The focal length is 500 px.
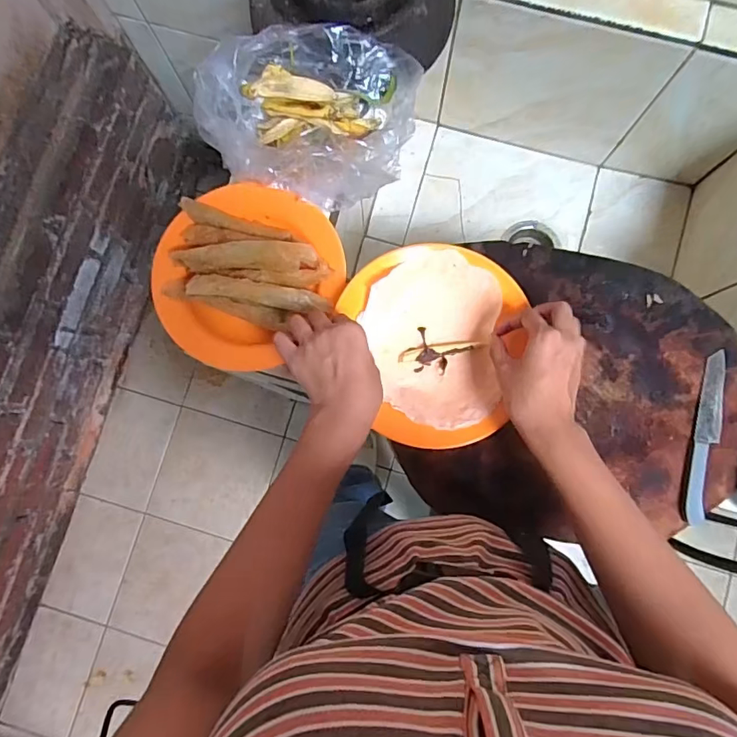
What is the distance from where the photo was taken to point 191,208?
0.565m

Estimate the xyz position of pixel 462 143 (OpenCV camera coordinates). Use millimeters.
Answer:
(169, -405, 903)

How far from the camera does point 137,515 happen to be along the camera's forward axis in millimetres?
1310

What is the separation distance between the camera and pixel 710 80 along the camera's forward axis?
0.657m

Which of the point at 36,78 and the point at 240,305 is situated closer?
the point at 240,305

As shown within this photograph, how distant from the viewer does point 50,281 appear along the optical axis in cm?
102.3

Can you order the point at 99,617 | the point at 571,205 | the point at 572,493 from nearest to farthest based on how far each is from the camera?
the point at 572,493, the point at 571,205, the point at 99,617

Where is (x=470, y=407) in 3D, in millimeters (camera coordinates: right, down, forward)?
(105, 40, 518)

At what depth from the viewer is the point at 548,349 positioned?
1.443ft

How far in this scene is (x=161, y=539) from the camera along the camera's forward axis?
1.299m

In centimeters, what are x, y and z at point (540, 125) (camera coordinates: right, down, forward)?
(28.6, -40.4, 83.5)

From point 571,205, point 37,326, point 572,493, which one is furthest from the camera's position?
point 37,326

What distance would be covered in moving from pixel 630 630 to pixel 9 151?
1.195m

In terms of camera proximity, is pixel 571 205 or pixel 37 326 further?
pixel 37 326

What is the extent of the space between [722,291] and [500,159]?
417mm

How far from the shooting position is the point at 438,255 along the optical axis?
53.7 cm

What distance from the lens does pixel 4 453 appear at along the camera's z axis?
1027 mm

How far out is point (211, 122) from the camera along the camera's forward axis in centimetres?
55.2

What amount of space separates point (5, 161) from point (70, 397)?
1.696ft

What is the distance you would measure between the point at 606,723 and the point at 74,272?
3.921ft

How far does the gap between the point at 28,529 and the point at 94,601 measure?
0.266 m

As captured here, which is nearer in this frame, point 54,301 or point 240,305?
point 240,305

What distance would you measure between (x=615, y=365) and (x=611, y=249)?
0.406 metres
